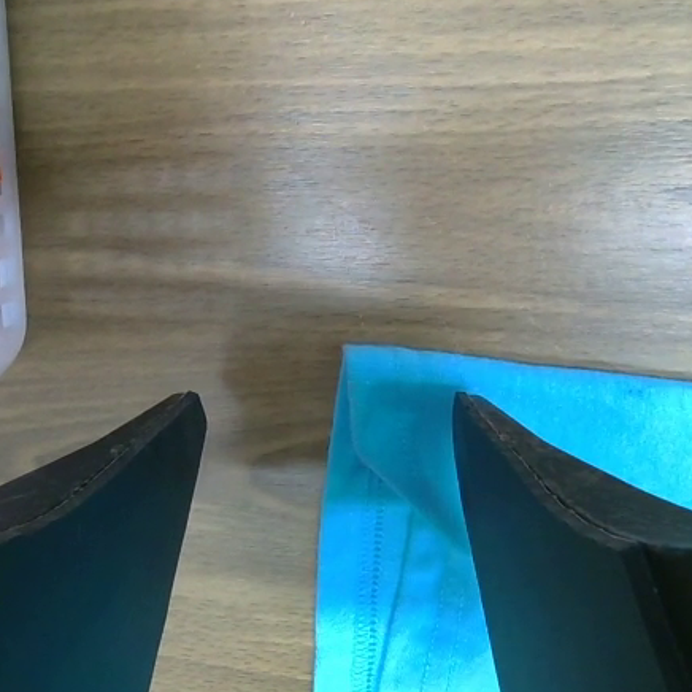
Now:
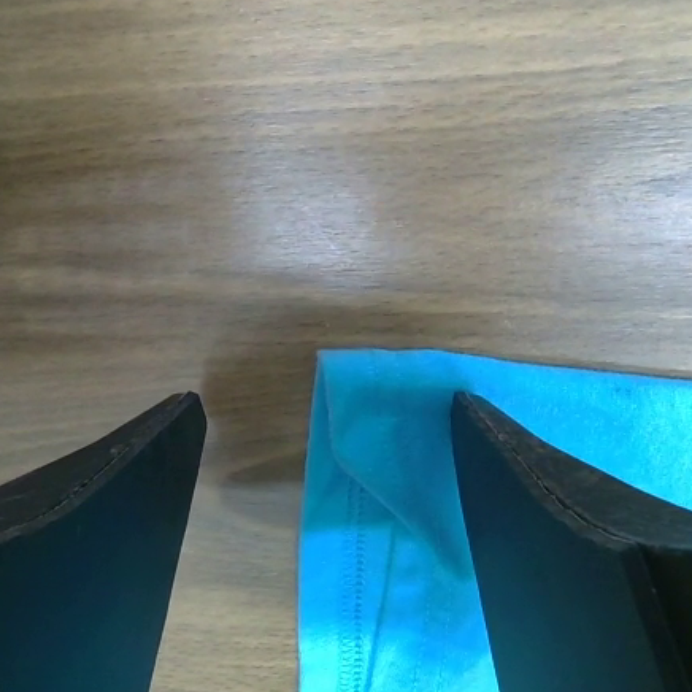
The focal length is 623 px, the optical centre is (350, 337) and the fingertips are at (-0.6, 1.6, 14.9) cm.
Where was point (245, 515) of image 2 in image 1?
[272, 495]
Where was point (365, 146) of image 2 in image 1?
[405, 147]
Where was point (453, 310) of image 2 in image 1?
[481, 305]
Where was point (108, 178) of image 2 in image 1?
[158, 168]
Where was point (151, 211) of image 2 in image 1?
[197, 201]
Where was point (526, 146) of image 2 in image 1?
[557, 152]
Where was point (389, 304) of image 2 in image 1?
[420, 298]
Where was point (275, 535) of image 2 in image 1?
[299, 516]
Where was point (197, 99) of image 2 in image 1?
[246, 96]
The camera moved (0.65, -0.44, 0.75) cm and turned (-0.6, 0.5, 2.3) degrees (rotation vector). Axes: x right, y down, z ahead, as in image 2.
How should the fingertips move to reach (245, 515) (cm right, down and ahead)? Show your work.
Match in image 1: (272, 495)
Lens distortion: small
Without the rotation = (272, 495) rotated by (0.6, -0.5, -2.3) degrees = (273, 491)
Parallax in x = 273 - 245 = 28 px
Pixels from centre = 273 - 350 = -77 px
Depth = (focal length * move right - pixels from centre * move ahead) / parallax = (623 * 0.65 - (-77) * 0.75) / 28 = (404.95 - (-57.75)) / 28 = 462.7 / 28 = 16.5 cm
Right of the camera = (x - centre x) * depth / focal length = (245 - 350) * 16.5 / 623 = -2.8 cm
Down from the camera = (y - centre y) * depth / focal length = (515 - 337) * 16.5 / 623 = 4.7 cm
From the fingertips = (right, down, depth) - fingertips = (-2.8, 4.7, 16.5) - (-0.6, 1.6, 14.9) = (-2.2, 3.1, 1.6) cm
Is that point where the fingertips would close? no
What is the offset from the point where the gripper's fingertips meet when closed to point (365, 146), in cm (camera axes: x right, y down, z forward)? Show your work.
Match in image 1: (405, 147)
Lens distortion: small
Without the rotation = (405, 147) rotated by (0.6, -0.5, -2.3) degrees = (392, 138)
Parallax in x = 392 - 365 = 27 px
Pixels from centre = 392 - 350 = 42 px
Depth = (focal length * move right - pixels from centre * move ahead) / parallax = (623 * 0.65 - 42 * 0.75) / 27 = (404.95 - 31.5) / 27 = 373.45 / 27 = 13.8 cm
Right of the camera = (x - centre x) * depth / focal length = (365 - 350) * 13.8 / 623 = 0.3 cm
Down from the camera = (y - centre y) * depth / focal length = (146 - 337) * 13.8 / 623 = -4.2 cm
From the fingertips = (right, down, depth) - fingertips = (0.3, -4.2, 13.8) - (-0.6, 1.6, 14.9) = (0.9, -5.8, -1.1) cm
Is that point where the fingertips would close? no
